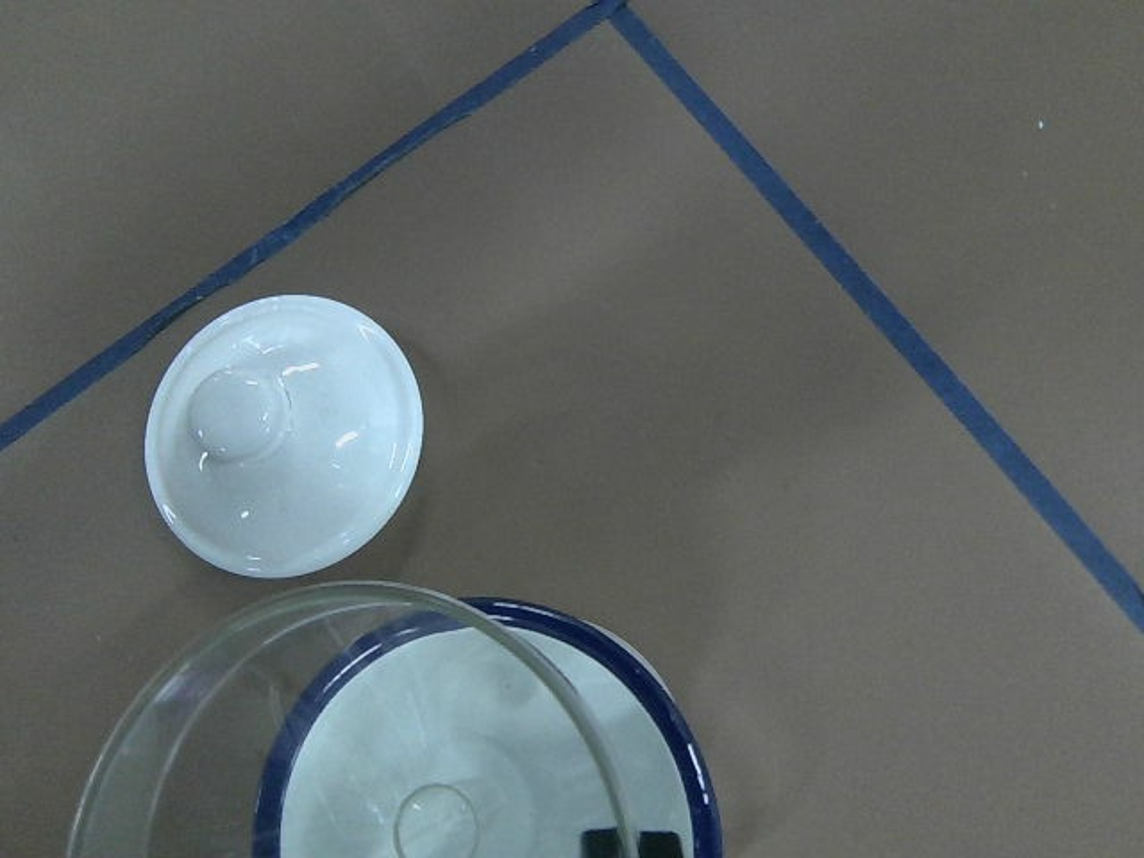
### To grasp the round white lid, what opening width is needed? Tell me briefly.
10.5 cm

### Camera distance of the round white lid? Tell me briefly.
Around 30.2 cm.

